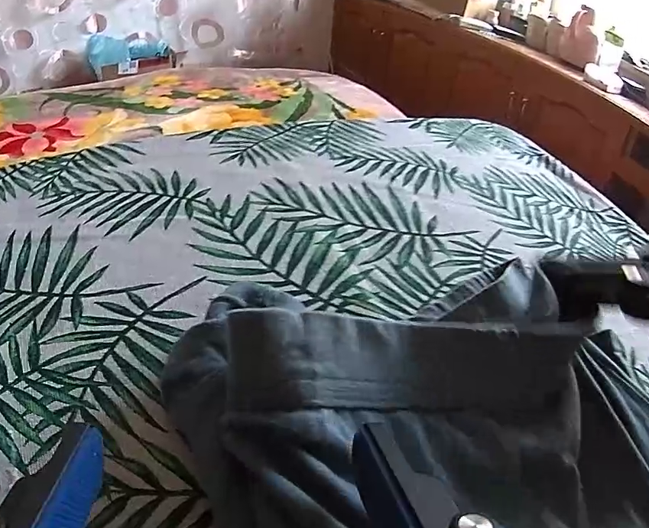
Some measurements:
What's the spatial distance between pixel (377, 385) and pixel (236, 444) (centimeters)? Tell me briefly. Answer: Straight-line distance, pixel (377, 385) to pixel (236, 444): 4.7 centimeters.
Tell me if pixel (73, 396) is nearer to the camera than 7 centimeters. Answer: no
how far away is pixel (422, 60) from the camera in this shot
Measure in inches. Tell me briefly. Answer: The distance from the camera to pixel (422, 60) is 70.9 inches.
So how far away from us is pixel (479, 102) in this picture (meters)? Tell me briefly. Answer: Pixel (479, 102) sits 1.635 meters from the camera.
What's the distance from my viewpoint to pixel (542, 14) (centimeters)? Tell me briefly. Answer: Pixel (542, 14) is at a depth of 162.6 centimeters.
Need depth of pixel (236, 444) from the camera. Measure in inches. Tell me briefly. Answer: From the lens, pixel (236, 444) is about 5.3 inches away.
